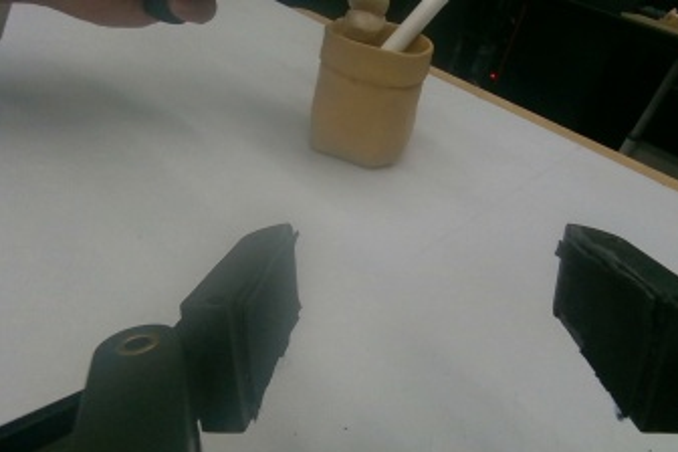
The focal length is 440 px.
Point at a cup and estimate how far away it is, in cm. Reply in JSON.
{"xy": [370, 77], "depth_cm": 25.2}
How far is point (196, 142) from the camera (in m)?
0.268
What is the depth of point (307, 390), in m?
0.154
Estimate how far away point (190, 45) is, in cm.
39.8
